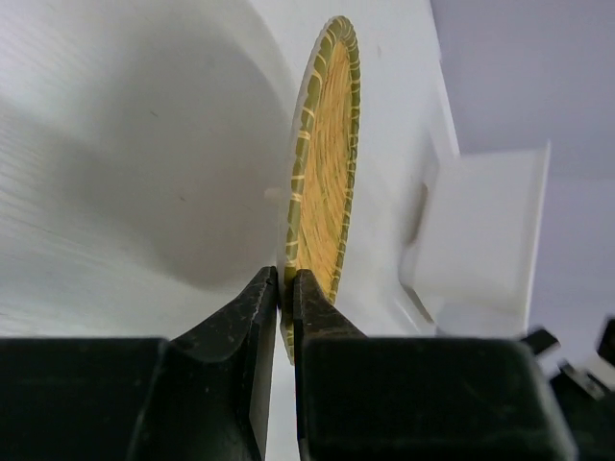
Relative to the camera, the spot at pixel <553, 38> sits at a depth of 0.575 meters.
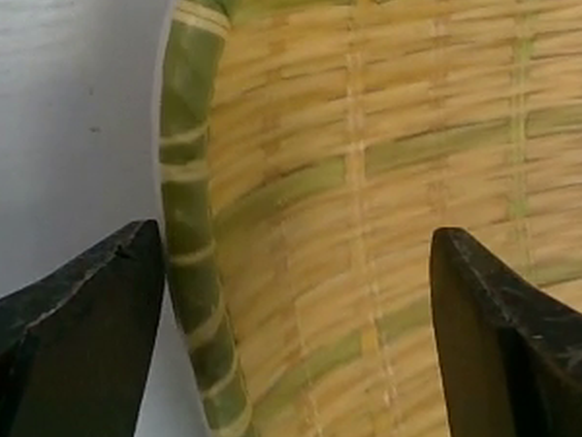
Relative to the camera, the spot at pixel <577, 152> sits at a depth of 0.209 meters.
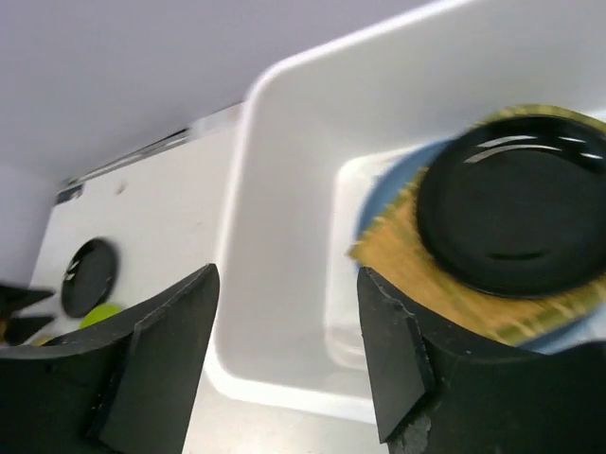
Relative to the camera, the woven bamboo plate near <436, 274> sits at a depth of 0.286 meters.
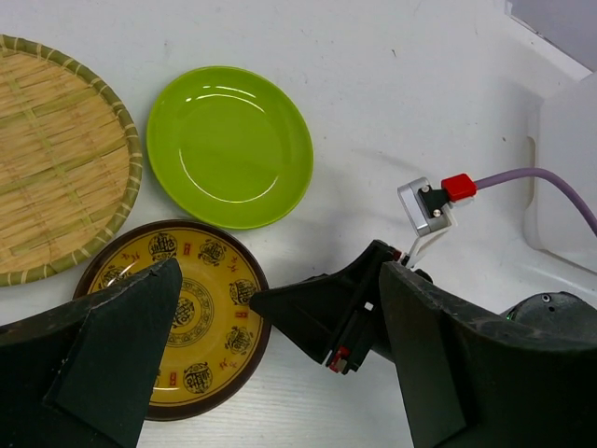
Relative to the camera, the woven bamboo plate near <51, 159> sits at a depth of 0.269 meters.
